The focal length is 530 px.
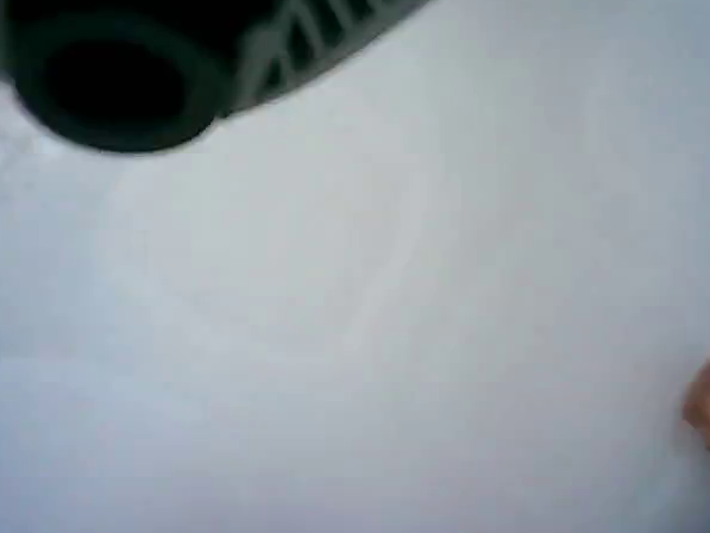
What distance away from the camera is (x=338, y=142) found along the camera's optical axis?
0.750ft

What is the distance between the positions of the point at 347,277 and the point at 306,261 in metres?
0.020

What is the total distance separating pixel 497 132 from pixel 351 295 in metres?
0.094

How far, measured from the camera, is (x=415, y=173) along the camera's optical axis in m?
0.230

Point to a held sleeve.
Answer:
(111, 88)

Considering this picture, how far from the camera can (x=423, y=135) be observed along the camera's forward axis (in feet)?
0.743

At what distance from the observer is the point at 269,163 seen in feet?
0.759

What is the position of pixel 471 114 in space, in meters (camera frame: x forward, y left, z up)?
(0.224, -0.049, 0.064)

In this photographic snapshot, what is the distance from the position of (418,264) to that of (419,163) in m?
0.044

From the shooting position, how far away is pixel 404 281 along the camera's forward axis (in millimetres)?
238

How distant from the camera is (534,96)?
0.222 meters

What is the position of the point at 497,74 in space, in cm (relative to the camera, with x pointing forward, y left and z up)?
(22.1, -5.9, 8.0)

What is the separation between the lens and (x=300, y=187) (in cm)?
23.3

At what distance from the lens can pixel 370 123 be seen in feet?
0.744
